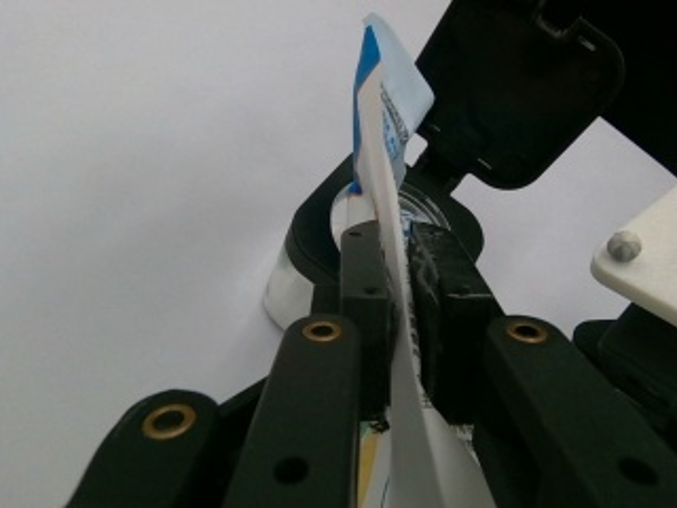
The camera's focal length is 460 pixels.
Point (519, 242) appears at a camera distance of 12.9 inches.
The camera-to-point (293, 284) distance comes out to 8.0 inches.
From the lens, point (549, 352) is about 2.7 inches away.
